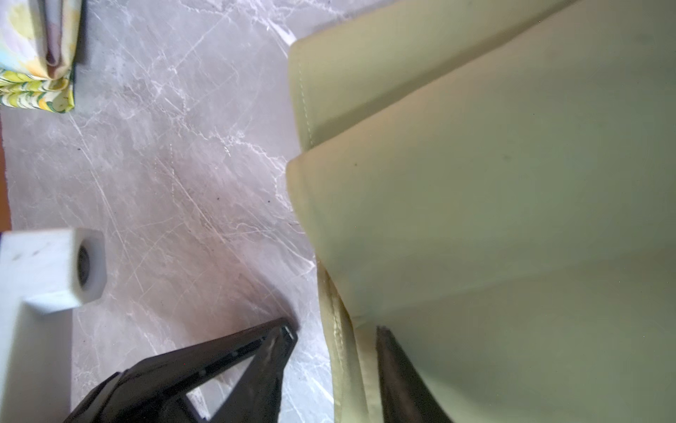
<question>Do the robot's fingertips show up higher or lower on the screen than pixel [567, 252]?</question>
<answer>Lower</answer>
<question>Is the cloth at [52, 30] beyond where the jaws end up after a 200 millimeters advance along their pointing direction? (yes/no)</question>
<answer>No</answer>
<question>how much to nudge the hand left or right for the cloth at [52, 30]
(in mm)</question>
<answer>Left 226 millimeters</answer>
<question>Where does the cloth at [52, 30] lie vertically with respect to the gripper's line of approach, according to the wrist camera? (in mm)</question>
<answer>Up 122 millimeters</answer>
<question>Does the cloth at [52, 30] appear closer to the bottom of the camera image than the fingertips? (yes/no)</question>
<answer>No</answer>
